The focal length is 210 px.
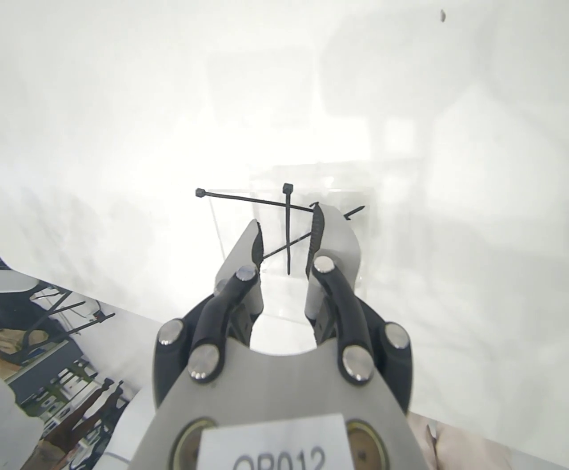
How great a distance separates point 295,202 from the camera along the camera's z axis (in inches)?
5.77

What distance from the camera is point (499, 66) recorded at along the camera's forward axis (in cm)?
8.5

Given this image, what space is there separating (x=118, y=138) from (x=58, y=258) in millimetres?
327

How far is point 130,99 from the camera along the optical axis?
0.16m

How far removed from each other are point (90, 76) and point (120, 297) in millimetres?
307

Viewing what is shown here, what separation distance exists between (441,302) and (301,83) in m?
0.17

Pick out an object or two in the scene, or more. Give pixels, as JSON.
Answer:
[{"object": "small clear tray", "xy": [355, 195]}]

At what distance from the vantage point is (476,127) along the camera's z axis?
96mm

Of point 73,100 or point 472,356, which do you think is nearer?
point 472,356

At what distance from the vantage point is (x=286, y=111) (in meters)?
0.12

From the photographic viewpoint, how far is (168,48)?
0.444 feet

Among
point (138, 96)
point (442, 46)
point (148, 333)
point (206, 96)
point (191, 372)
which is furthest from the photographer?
point (148, 333)

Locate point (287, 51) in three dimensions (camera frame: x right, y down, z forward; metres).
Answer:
(0.000, -0.098, 0.112)

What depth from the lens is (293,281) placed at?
0.575 ft

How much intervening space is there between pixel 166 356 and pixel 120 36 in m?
0.21

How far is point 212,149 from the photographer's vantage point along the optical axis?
0.507 feet

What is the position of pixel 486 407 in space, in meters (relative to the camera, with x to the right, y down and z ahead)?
(0.155, 0.142, 0.156)

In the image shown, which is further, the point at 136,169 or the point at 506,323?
the point at 136,169
